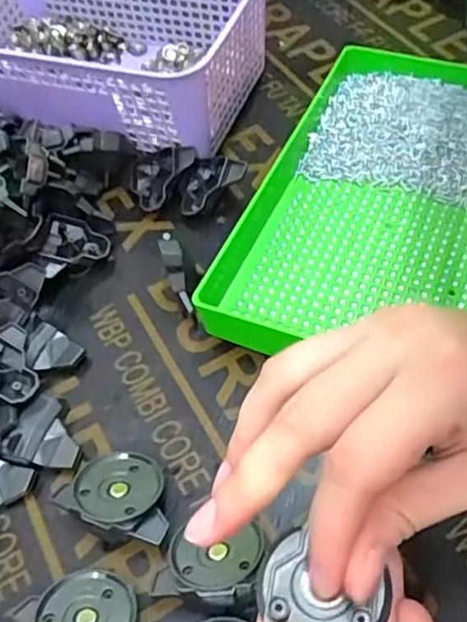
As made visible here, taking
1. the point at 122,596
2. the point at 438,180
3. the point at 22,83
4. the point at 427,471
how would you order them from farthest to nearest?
the point at 22,83 → the point at 438,180 → the point at 122,596 → the point at 427,471

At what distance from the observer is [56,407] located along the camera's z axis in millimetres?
352

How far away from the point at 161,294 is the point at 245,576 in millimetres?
185

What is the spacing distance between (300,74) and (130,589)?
0.40 m

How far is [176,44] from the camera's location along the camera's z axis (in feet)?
1.77

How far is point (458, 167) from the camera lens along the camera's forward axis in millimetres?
401

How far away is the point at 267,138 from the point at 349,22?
0.523ft

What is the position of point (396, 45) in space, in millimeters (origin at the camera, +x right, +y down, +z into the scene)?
(134, -217, 520)

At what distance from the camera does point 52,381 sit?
0.37 meters

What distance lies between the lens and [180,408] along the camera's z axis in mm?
352

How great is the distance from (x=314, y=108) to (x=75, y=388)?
24.8cm

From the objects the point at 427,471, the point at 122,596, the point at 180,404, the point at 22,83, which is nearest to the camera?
the point at 427,471

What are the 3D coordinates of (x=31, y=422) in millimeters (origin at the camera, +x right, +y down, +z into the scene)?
(-107, 59, 342)

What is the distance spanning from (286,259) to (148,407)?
121 mm

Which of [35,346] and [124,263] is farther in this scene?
[124,263]

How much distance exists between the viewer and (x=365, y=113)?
0.43 meters

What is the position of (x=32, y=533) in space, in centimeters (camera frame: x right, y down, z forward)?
(-10.1, 11.3, 32.4)

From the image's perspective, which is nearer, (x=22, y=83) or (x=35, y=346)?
(x=35, y=346)

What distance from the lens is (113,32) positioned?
554 millimetres

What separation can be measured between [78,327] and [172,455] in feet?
0.35

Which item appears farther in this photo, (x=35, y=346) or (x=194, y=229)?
(x=194, y=229)

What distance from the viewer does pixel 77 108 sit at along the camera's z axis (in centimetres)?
45.0

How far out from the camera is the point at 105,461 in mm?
323
